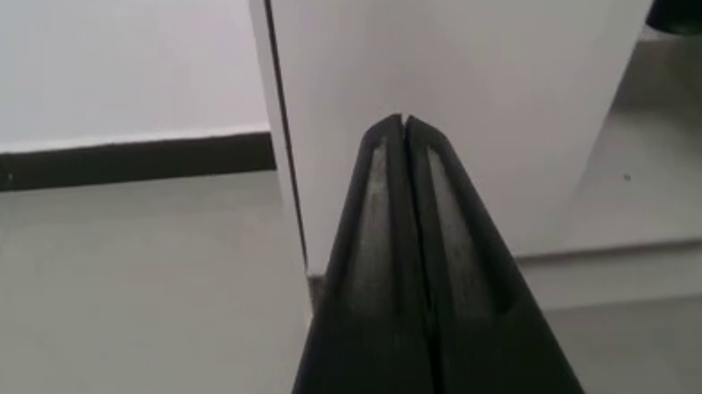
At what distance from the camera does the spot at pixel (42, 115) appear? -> About 60.4 centimeters from the camera.
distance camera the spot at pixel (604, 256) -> Looks like 61.4 centimeters.
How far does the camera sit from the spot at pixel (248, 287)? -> Close to 61.2 centimeters.
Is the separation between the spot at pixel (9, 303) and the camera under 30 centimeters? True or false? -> false
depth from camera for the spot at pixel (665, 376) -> Close to 56.9 centimeters.
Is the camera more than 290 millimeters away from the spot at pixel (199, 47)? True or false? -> true
